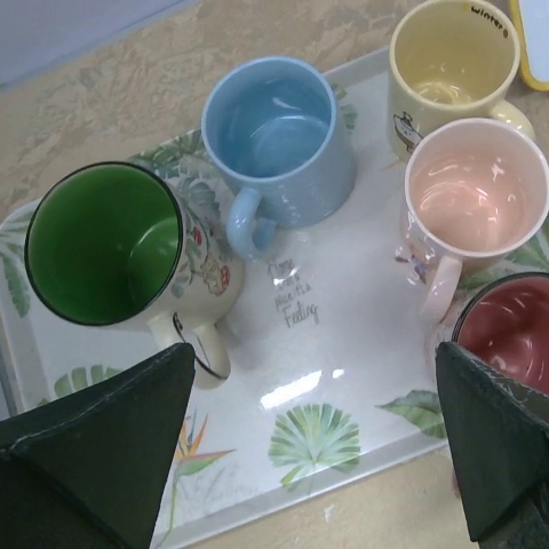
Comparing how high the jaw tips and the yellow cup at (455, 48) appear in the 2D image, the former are lower.
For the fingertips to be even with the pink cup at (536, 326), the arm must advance 10 centimeters.
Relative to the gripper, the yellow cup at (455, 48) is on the right.
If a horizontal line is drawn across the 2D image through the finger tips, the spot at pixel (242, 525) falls below it.
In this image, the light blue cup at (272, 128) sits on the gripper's left.
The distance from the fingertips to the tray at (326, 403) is 21 centimeters.
